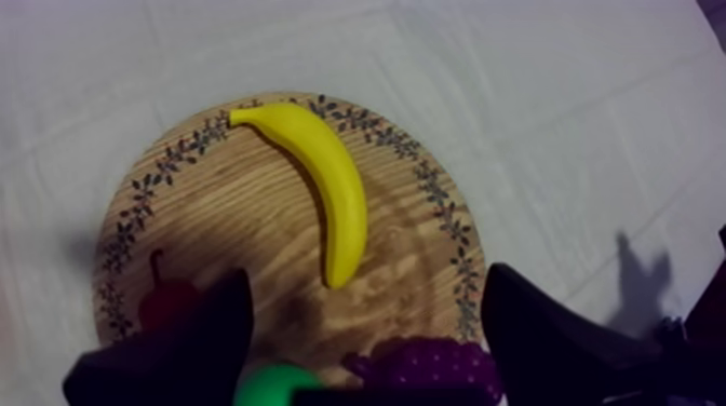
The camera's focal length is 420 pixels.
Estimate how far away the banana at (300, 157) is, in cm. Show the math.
Physical span ~ 13.5 cm
Opposite edges: (269, 104), (360, 257)
Apparent span = sqrt((360 - 269)**2 + (257 - 104)**2) = 178 px
Depth = focal length * physical span / apparent span = 420 * 13.5 / 178 = 31.9 cm
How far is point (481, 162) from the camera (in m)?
0.38
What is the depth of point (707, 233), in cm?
48.2
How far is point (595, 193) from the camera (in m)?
0.42
